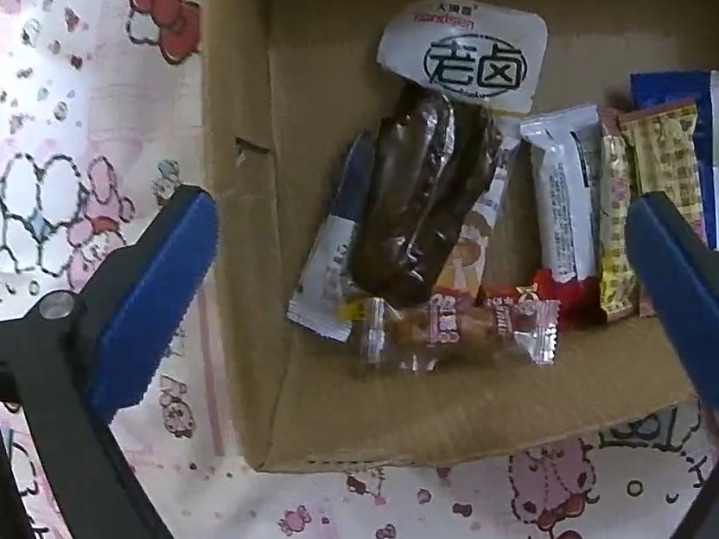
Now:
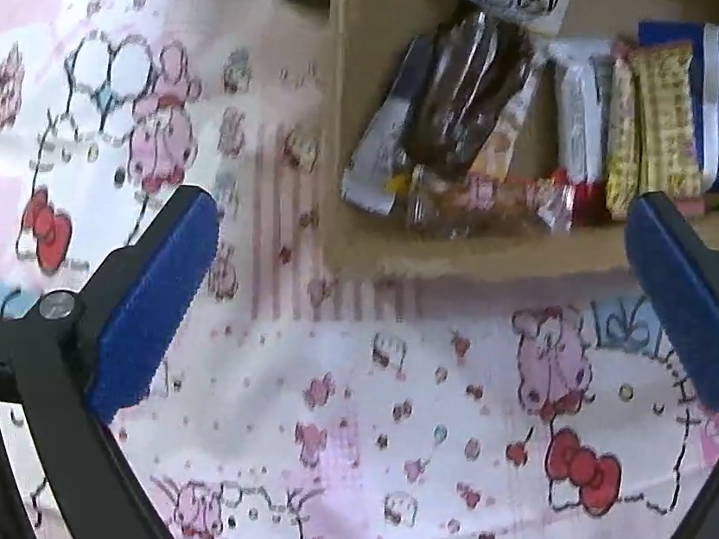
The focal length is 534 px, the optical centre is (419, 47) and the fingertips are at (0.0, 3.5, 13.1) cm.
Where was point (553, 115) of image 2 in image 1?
[531, 209]
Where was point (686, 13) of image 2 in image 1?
[687, 54]
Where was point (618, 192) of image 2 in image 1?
[614, 289]
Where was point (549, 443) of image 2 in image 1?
out of view
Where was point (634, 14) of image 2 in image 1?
[625, 66]
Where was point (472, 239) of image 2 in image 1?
[439, 373]
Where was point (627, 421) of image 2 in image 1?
[637, 515]
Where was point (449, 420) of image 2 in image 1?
[437, 538]
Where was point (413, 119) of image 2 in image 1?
[360, 239]
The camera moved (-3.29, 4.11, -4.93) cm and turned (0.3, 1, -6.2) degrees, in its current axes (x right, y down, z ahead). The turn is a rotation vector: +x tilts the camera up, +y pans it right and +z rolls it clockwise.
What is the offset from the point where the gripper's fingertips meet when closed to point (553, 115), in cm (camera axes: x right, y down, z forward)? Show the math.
Match in image 1: (531, 209)
Lens distortion: small
Corrected for the turn = (531, 209) rotated by (-0.3, -1, 6.2) degrees = (503, 222)
Parallax in y = 222 - 115 = 107 px
Pixels from centre = 222 - 47 = 175 px
Depth = (focal length · move down - pixels from centre · move ahead) / parallax = (534 · 4.11 - 175 · (-4.93)) / 107 = (2194.74 - (-862.75)) / 107 = 3057.49 / 107 = 28.6 cm
Right of the camera ≈ 7.3 cm
Down from the camera ≈ 3.7 cm
From the fingertips = (right, down, depth) - fingertips = (7.3, 3.7, 28.6) - (0.0, 3.5, 13.1) = (7.3, 0.2, 15.5) cm
If I closed now, would that point be between the fingertips? no
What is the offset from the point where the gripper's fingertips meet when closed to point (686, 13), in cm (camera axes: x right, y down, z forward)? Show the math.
Match in image 1: (687, 54)
Lens distortion: too large to triangulate
Estimated depth ≈ 31.8 cm
Right of the camera ≈ 17.5 cm
Down from the camera ≈ -2.2 cm
From the fingertips = (right, down, depth) - fingertips = (17.5, -2.2, 31.8) - (0.0, 3.5, 13.1) = (17.5, -5.7, 18.7) cm
If I closed now, would that point be between the fingertips? no
